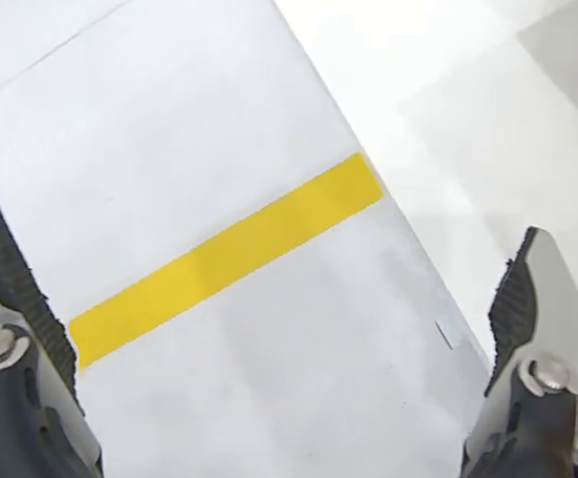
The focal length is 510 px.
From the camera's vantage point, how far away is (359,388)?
850mm

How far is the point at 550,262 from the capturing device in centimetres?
11.6

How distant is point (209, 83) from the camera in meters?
1.021

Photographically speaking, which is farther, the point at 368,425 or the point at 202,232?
the point at 202,232

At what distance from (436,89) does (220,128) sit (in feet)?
2.674

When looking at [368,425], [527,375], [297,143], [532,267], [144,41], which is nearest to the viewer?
[527,375]

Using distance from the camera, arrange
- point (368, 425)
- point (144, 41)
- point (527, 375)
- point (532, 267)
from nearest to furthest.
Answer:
point (527, 375) < point (532, 267) < point (368, 425) < point (144, 41)

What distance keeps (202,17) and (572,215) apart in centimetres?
101.8

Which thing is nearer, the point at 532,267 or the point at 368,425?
the point at 532,267

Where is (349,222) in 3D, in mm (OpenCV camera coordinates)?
(108, -30, 907)

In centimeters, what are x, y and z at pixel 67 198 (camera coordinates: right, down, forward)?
(-46.7, -8.5, 103.8)

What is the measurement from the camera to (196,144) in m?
1.000

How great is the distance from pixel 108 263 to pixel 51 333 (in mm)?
945

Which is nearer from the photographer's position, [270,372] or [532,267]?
[532,267]

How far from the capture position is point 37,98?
1107mm

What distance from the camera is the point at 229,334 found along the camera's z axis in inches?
35.91

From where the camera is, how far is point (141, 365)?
931mm

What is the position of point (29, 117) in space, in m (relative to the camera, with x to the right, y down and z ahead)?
(-0.592, -0.277, 1.103)

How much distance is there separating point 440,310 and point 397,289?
0.076 metres

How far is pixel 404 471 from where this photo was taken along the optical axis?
2.662 ft

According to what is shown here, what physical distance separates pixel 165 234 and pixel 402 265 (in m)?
0.449

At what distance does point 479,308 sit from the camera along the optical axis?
20.1cm

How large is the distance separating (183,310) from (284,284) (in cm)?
19.8
